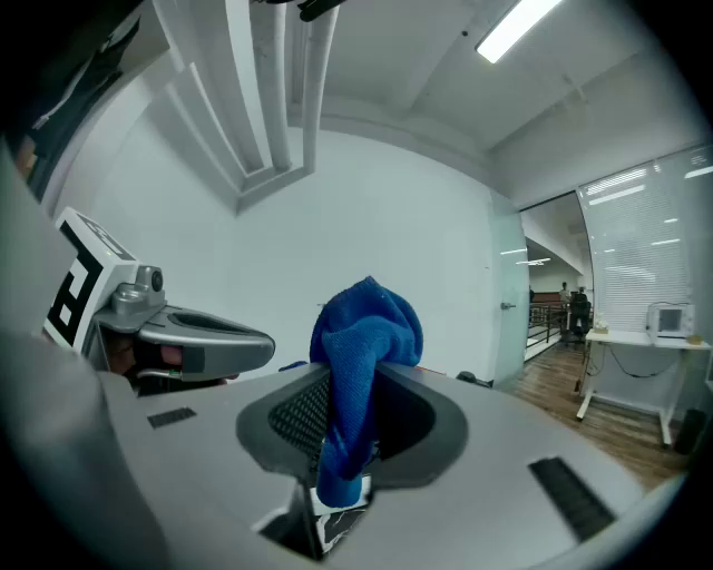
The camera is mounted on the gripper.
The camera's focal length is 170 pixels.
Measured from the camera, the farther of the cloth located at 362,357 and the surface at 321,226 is the surface at 321,226.
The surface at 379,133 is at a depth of 140cm.
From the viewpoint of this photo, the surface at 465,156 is 174cm away.
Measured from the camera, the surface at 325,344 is 10cm away.
